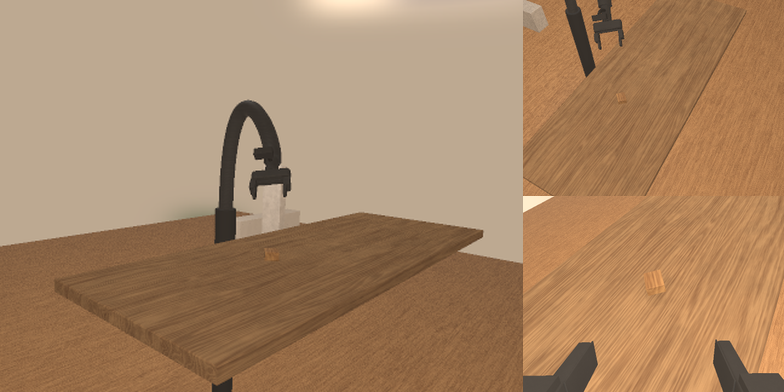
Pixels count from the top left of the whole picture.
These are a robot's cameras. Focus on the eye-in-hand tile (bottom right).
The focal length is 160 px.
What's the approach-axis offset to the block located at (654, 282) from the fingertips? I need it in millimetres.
About 214 millimetres, forward only.
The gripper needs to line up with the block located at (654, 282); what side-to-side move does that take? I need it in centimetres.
Approximately 1.7 centimetres to the left.
